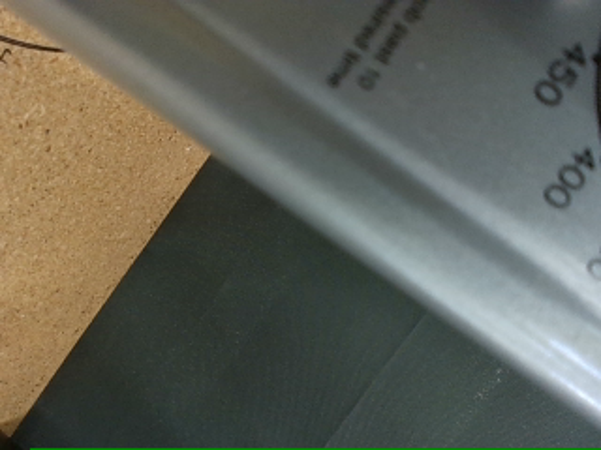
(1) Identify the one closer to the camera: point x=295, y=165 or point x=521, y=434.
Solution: I'd say point x=295, y=165.
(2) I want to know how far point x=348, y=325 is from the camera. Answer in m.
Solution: About 0.400 meters.
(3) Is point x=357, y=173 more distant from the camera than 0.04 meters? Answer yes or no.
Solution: Yes.
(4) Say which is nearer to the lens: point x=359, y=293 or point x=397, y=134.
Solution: The nearer one is point x=397, y=134.
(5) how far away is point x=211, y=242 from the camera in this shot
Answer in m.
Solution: About 0.419 meters.
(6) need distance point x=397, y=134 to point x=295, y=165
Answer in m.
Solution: That's roughly 0.010 meters.
